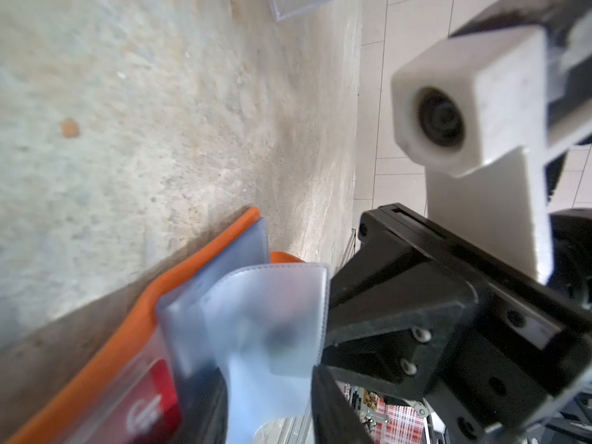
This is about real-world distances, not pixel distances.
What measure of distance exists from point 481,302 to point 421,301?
2.4 cm

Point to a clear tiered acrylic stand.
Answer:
[296,7]

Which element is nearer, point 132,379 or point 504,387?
point 132,379

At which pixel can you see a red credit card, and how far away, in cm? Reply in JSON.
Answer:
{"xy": [153, 400], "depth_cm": 5.8}

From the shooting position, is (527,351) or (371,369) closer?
(527,351)

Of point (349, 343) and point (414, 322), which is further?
point (349, 343)

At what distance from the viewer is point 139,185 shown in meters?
0.064

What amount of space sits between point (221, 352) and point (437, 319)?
82mm

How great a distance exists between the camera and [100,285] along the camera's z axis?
0.054m

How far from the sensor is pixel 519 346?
0.101 m

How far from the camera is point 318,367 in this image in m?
0.088

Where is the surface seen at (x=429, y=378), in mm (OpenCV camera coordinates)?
(61, 68, 118)

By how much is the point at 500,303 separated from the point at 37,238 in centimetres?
14.5

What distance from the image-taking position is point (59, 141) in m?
0.046

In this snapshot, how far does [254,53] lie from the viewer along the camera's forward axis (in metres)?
0.122

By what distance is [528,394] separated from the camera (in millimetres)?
94

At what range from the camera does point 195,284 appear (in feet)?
0.251

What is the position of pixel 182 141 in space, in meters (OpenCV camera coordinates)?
(-0.038, -0.024, 0.079)

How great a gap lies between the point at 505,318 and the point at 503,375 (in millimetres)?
20
